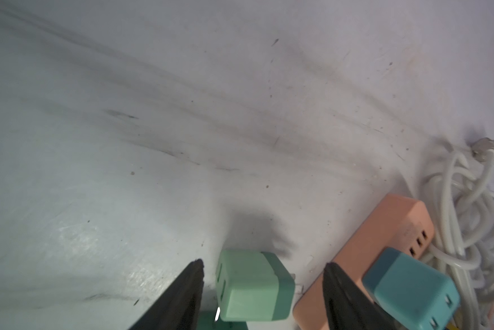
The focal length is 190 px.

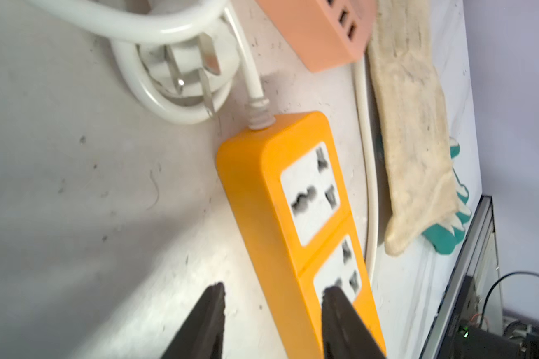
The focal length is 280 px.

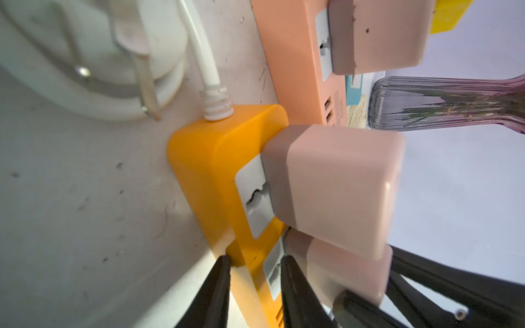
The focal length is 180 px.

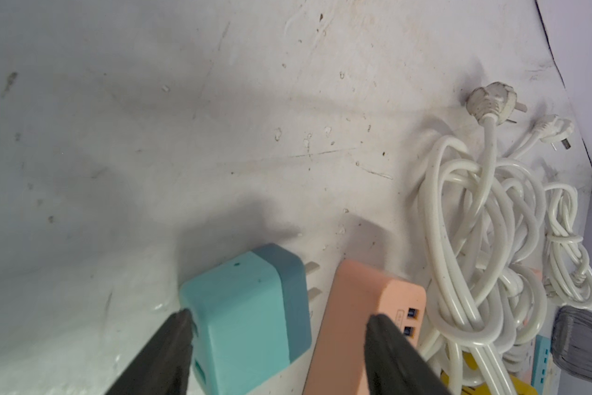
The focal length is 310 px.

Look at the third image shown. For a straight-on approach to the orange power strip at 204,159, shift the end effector 1.8 cm to the left and 6.1 cm up.
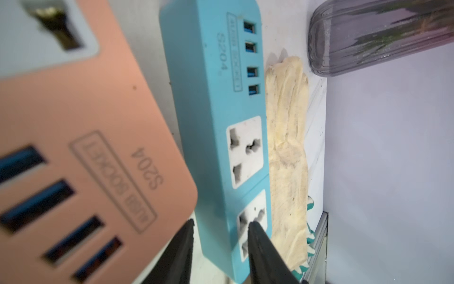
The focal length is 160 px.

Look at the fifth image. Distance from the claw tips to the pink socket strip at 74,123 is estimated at 8.6 cm.
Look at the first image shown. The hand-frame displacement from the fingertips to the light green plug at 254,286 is 0.7 cm to the left, 2.6 cm down and 1.0 cm forward.
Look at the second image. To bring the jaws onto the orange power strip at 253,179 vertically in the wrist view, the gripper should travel 2.6 cm up.
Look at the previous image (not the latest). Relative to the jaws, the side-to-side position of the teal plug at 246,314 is 1.4 cm to the left.
